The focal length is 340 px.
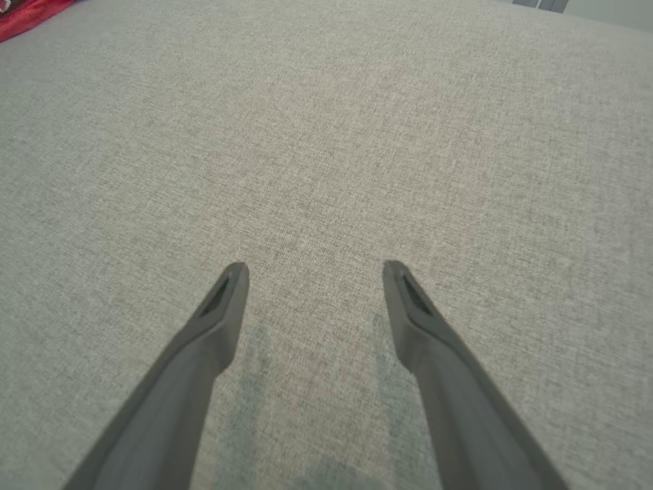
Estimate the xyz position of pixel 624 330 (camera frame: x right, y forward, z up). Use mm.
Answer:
(113, 131, -32)

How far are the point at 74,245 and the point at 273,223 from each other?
103 mm

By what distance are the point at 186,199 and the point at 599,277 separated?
18.8 centimetres

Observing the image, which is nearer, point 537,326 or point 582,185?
point 537,326

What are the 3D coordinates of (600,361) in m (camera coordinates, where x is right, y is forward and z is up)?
(0.100, 0.126, -0.042)

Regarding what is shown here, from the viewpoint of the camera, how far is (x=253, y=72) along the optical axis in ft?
0.718

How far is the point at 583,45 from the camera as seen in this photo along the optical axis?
23.3 centimetres

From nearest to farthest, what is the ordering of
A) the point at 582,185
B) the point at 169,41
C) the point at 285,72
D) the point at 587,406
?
the point at 587,406 → the point at 582,185 → the point at 285,72 → the point at 169,41

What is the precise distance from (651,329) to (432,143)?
0.120 m

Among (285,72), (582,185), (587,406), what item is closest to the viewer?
(587,406)

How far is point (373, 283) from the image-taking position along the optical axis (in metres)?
0.143

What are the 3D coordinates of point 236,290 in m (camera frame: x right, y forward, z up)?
(-0.025, 0.093, -0.013)

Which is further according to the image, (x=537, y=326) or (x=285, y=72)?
(x=285, y=72)

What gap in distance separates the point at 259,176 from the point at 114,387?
0.115 m

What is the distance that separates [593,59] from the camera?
22.2 cm

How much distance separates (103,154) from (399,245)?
0.577 ft

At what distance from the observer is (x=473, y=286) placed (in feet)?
0.461

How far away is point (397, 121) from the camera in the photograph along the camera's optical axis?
0.189 meters

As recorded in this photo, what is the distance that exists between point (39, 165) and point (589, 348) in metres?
0.289

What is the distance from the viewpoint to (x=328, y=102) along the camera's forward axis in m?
0.200

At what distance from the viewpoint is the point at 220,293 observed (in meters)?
0.091

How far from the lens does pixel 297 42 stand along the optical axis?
23.8cm

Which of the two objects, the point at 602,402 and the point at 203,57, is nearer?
the point at 602,402
